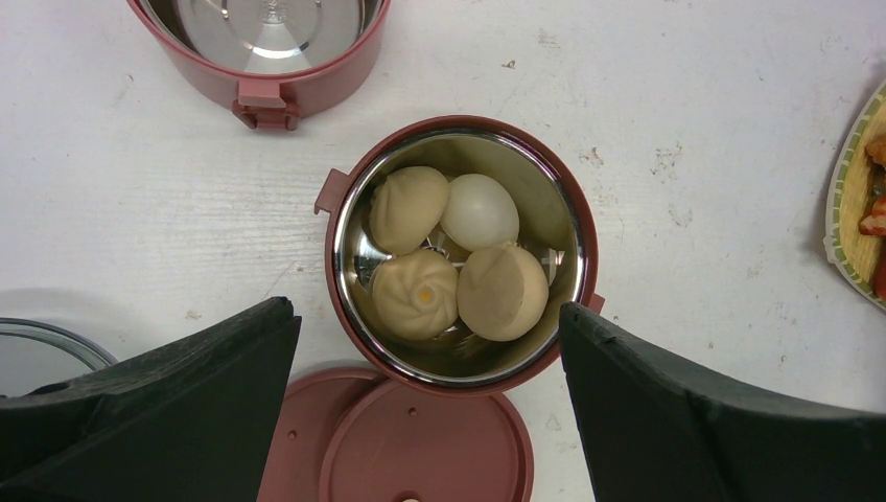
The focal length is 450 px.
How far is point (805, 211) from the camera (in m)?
0.403
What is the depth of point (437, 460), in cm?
30.8
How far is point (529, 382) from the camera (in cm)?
33.7
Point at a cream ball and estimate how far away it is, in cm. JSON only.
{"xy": [411, 198], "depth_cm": 26.0}
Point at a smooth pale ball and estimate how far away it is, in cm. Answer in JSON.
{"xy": [481, 219], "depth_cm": 28.3}
